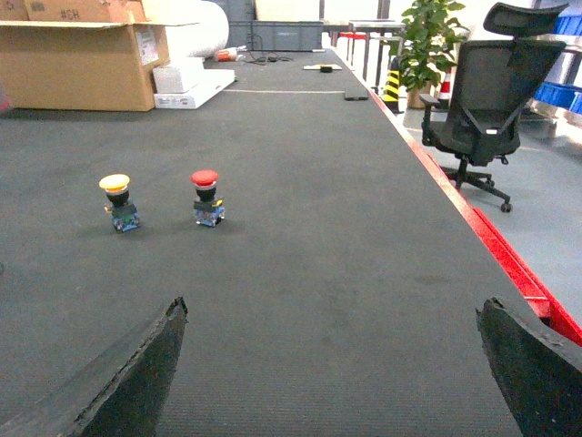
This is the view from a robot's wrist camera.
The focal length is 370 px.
Tell me the distance from the viewpoint to the surface at x=335, y=390. I need it in m. Tell me briefly.
Answer:
The range from the camera to the surface at x=335, y=390 is 0.323 m.
Tell me the distance from the viewpoint to the surface at x=143, y=84. I need it in m. Tell me briefly.
Answer:
The range from the camera to the surface at x=143, y=84 is 1.115 m.
Tell me the distance from the viewpoint to the surface at x=384, y=268. I need it in m. Tell me briefly.
Answer:
The range from the camera to the surface at x=384, y=268 is 0.471 m.
Tell me the distance from the viewpoint to the surface at x=302, y=240. I need it in m. Tell me briefly.
Answer:
The range from the camera to the surface at x=302, y=240 is 0.522 m.
Tell me the distance from the viewpoint to the surface at x=241, y=106. I need it in m. Tell me briefly.
Answer:
The range from the camera to the surface at x=241, y=106 is 1.224 m.
